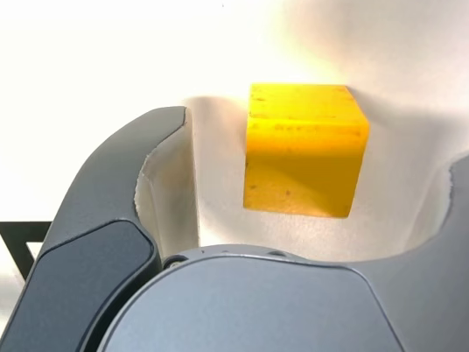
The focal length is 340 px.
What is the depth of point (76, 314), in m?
0.058
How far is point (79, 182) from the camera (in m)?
0.086
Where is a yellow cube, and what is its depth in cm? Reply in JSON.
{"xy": [304, 149], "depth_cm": 12.0}
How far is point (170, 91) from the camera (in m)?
0.161
